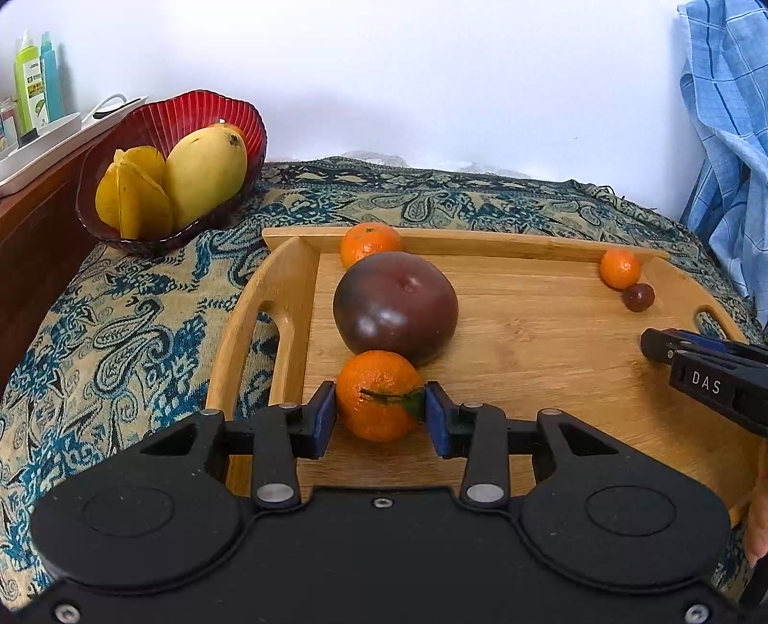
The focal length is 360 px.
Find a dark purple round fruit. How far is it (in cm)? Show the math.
Location: (393, 302)
Opposite edges: (334, 293), (457, 318)
Size in the image = sqrt((457 - 334)^2 + (318 - 293)^2) = 126 px
Real size: about 6.4 cm
Depth = focal length * real size / size in the image = 360 * 6.4 / 126 = 18.3 cm
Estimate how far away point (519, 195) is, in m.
0.404
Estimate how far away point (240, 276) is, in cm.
24.5
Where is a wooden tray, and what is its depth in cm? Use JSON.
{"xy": [542, 334], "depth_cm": 21.3}
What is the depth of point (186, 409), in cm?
16.6
